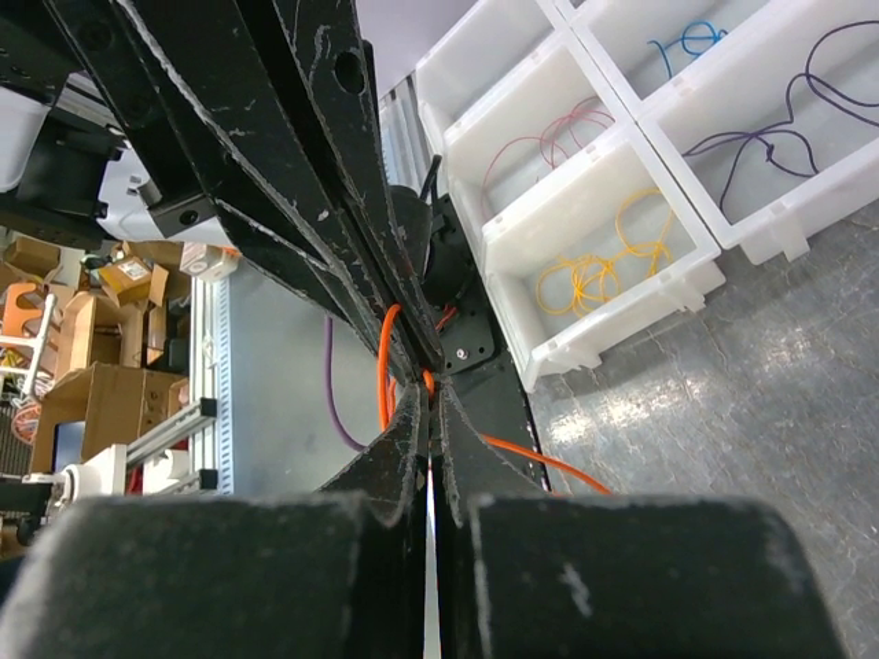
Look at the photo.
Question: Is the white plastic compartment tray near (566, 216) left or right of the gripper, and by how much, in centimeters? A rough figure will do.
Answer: right by 11 centimeters

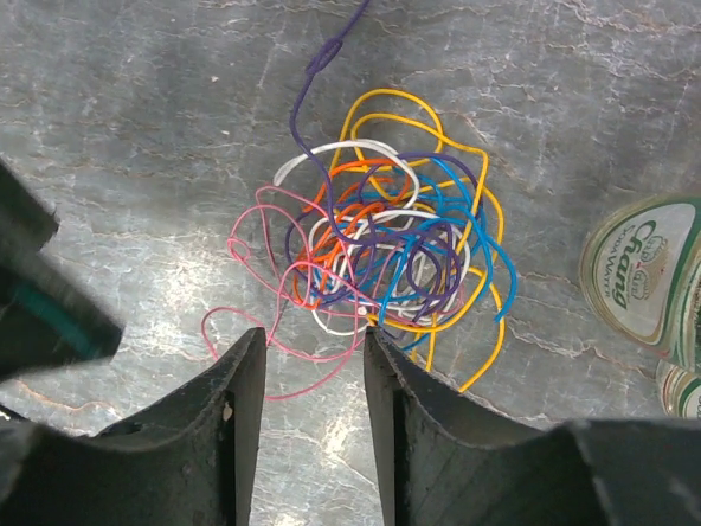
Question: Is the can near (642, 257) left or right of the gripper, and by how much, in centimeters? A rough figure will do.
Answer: right by 11 centimeters

